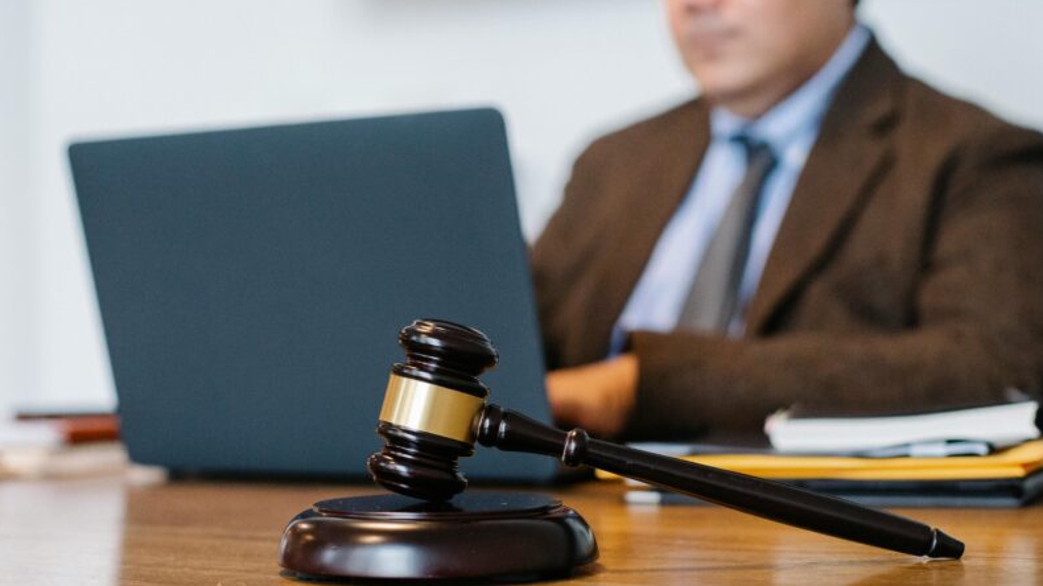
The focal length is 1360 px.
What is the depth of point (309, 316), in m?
1.009
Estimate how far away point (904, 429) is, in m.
0.931
